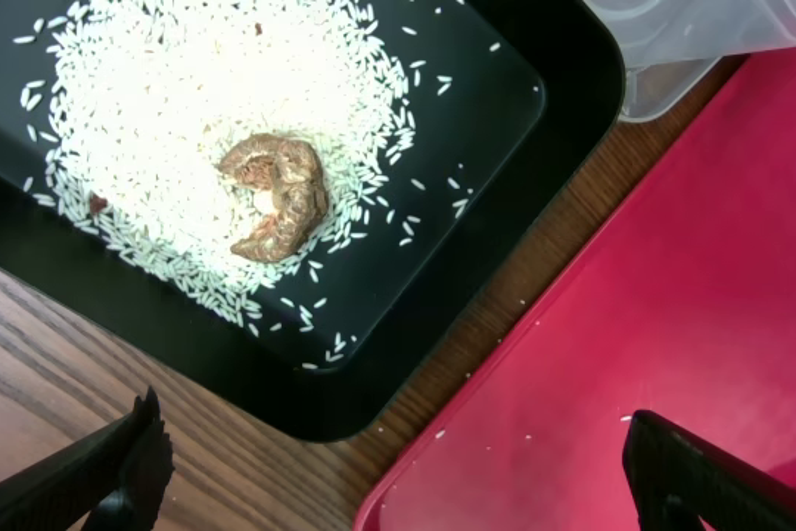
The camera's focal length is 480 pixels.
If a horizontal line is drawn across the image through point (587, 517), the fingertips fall above it.
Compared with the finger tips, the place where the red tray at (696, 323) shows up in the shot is higher.
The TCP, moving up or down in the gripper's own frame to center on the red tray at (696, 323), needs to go 6.4 cm down.
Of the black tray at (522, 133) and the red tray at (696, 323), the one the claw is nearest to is the black tray.
